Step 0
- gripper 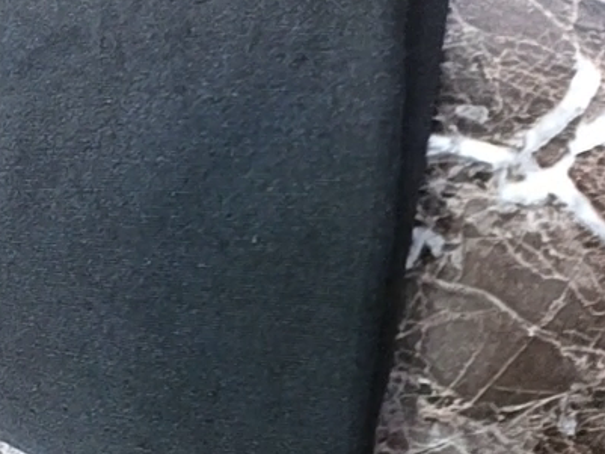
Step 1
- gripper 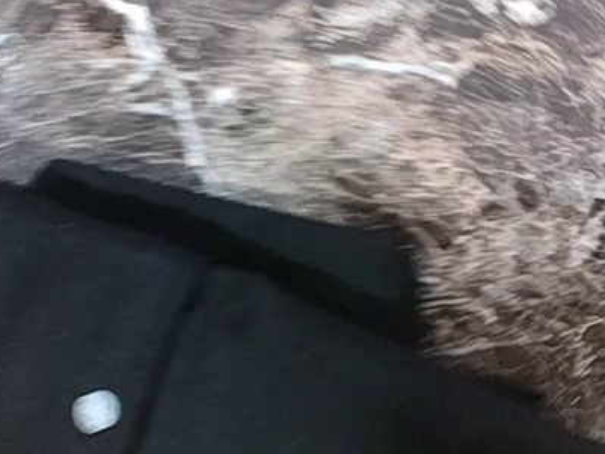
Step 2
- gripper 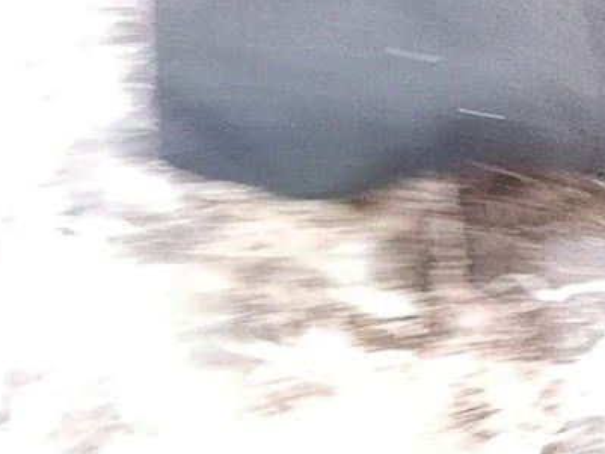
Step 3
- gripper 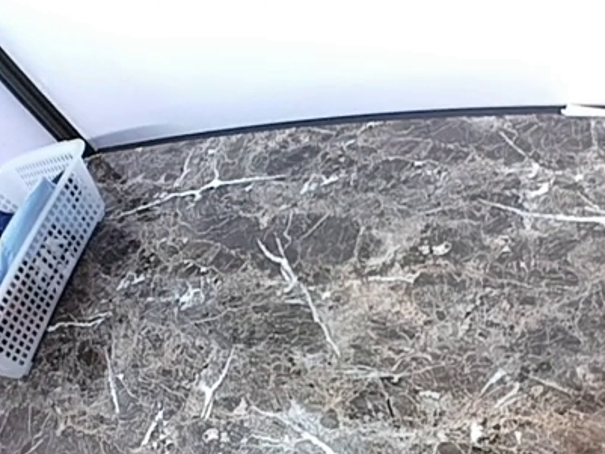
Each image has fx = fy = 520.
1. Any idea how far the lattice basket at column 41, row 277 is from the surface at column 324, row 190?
369 mm
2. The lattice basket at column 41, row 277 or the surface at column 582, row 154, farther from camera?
the lattice basket at column 41, row 277
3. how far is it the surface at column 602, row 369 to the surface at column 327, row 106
442 mm
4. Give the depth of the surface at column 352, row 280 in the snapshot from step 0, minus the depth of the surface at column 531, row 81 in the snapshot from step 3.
-403 mm
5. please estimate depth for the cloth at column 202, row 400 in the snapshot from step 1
132 mm
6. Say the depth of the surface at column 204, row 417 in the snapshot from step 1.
131 mm
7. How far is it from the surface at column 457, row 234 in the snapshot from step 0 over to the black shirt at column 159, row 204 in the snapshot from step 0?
59 mm
